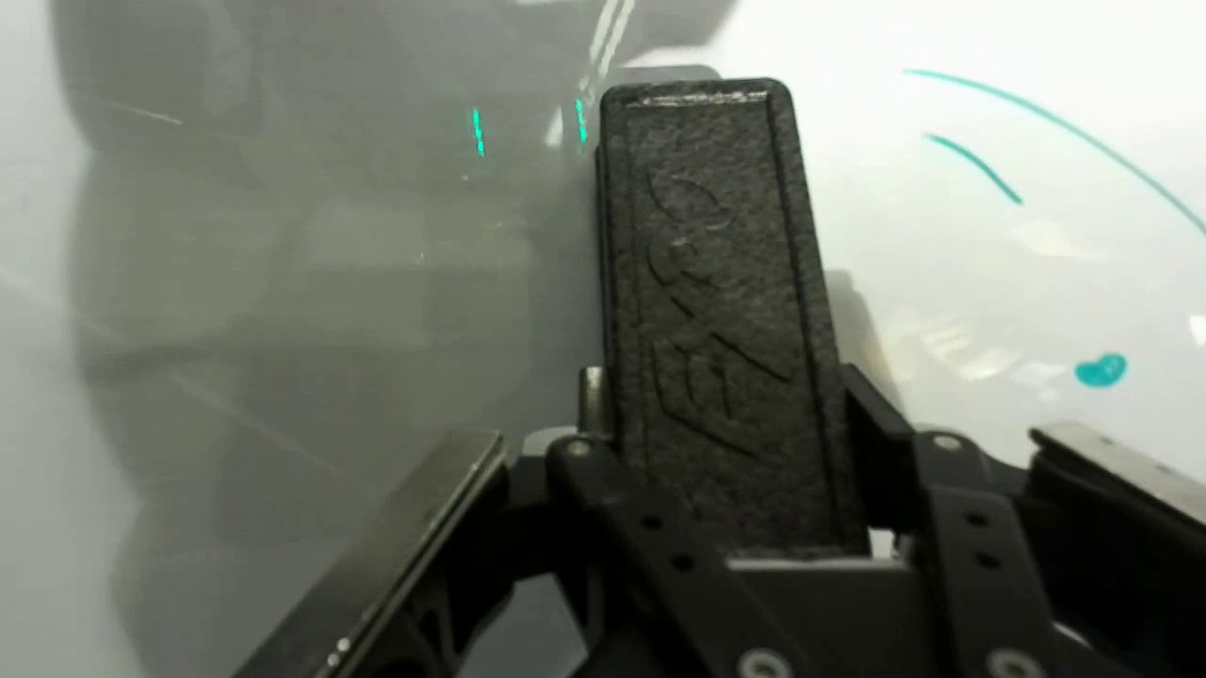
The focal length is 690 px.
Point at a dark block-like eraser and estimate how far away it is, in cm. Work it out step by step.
Position in the image: (722, 349)
Endpoints: (605, 341), (828, 305)
Size in the image = √((828 − 605)² + (341 − 305)²) = 226 px
Physical size ≈ 5.1 cm
Distance from the camera = focal length × physical size / size in the image = 690 × 5.1 / 226 = 15.6 cm
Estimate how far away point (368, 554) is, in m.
0.09
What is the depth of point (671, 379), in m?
0.15
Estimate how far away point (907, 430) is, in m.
0.13
